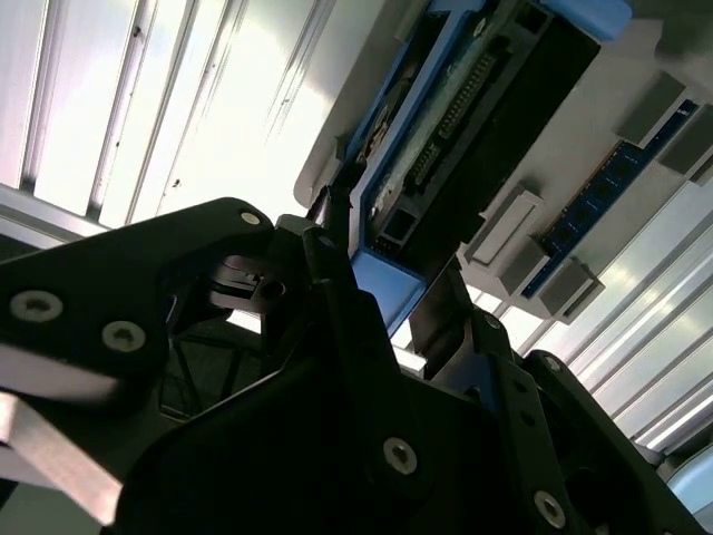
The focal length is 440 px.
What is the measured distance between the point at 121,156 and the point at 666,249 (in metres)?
0.360

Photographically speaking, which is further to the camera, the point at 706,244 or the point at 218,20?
the point at 706,244

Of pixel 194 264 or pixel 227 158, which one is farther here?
pixel 227 158

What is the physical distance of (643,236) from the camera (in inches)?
11.61

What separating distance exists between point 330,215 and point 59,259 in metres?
0.072

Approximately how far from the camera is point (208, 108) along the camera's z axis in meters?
0.250

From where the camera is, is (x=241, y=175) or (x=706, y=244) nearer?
(x=241, y=175)

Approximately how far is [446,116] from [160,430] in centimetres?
8.9

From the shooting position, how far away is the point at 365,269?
0.115m

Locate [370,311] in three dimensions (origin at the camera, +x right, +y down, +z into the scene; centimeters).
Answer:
(0.3, 0.9, 9.1)

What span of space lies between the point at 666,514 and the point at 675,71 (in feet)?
0.353

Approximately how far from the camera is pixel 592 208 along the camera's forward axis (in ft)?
0.842

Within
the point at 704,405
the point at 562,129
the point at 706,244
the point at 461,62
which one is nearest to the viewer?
the point at 461,62

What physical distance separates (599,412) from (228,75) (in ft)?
0.767

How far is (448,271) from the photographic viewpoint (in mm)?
138

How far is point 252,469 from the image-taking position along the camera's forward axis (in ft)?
0.201

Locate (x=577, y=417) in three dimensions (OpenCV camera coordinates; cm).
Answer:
(5.1, 3.5, 10.1)

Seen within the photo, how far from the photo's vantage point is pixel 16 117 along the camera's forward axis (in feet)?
0.817

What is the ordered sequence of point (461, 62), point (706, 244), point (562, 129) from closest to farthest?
point (461, 62)
point (562, 129)
point (706, 244)

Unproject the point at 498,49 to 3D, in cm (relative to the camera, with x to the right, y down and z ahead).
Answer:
(3.2, -4.8, 9.8)

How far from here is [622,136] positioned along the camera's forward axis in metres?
0.248

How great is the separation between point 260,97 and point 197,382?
51.00 inches

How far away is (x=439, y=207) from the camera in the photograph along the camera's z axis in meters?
0.113
